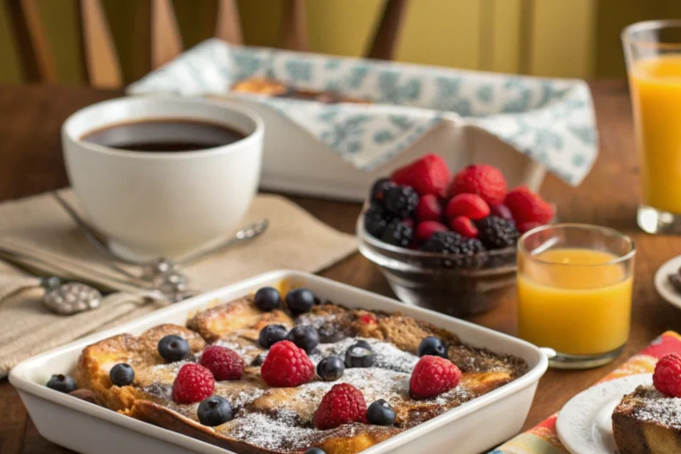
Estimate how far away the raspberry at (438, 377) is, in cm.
109.7
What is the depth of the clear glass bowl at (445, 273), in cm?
125.0
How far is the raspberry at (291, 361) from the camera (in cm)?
111.1
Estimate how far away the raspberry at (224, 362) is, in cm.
112.4
